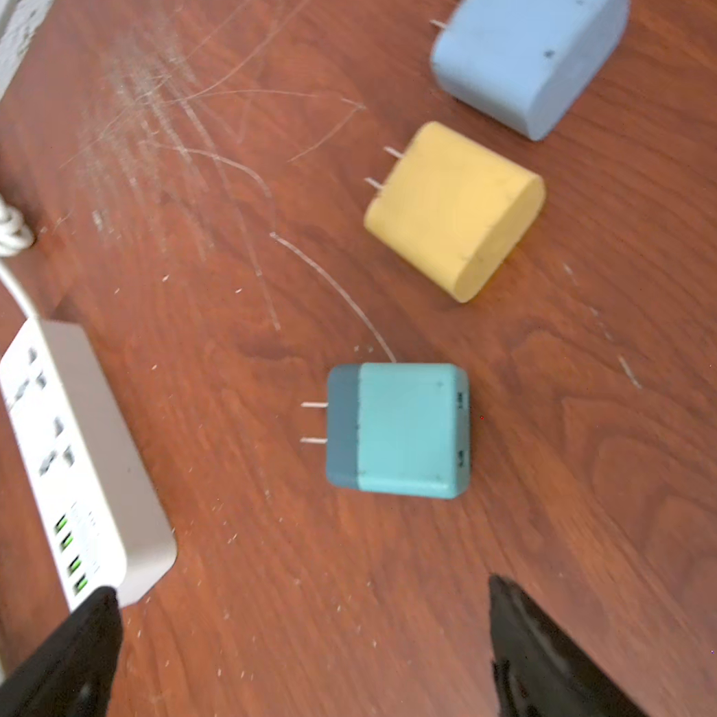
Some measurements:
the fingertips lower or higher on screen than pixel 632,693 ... higher
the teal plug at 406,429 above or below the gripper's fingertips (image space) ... above
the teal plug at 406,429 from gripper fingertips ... 65 mm
